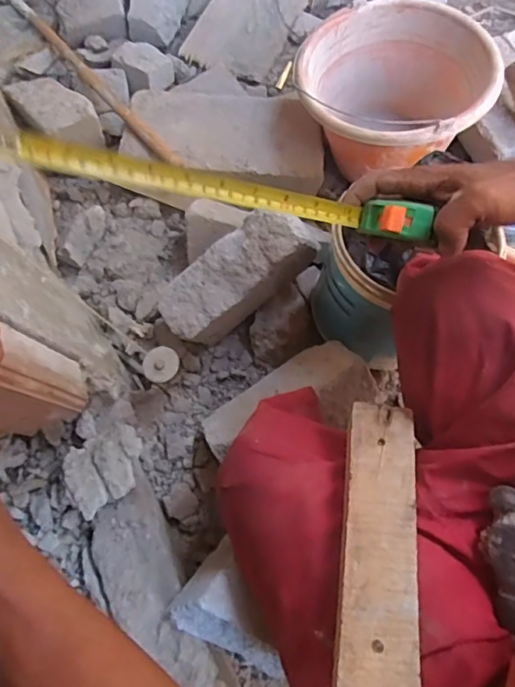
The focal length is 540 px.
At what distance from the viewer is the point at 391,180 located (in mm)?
400

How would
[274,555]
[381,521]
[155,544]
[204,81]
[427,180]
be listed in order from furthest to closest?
[204,81] → [155,544] → [274,555] → [381,521] → [427,180]

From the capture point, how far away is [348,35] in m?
0.724

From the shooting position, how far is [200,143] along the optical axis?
2.498 ft

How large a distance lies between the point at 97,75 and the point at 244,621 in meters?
0.758

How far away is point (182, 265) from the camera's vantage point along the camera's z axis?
783 millimetres

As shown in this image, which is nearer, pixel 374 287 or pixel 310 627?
pixel 310 627

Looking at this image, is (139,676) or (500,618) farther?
(500,618)

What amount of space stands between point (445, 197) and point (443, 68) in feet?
1.616

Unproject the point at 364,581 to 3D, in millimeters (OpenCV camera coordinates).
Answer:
(76, 169, 397)

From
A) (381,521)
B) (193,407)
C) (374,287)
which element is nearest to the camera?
(381,521)

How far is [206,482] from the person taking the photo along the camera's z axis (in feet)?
2.251

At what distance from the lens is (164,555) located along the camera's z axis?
24.13 inches

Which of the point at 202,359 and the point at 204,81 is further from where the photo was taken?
the point at 204,81

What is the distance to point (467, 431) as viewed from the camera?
43.5 centimetres

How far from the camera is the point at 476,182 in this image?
1.169 feet

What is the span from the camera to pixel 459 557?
0.438 meters

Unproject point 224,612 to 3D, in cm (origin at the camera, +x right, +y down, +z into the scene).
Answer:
(-3.0, 25.2, 53.3)

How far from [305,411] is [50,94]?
58.4cm

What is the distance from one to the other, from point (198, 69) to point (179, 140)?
193 millimetres

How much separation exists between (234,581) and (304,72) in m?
0.602

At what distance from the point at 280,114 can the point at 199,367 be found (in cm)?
37.7

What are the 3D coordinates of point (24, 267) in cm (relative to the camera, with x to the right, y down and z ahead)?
(-23.7, -7.9, 56.4)
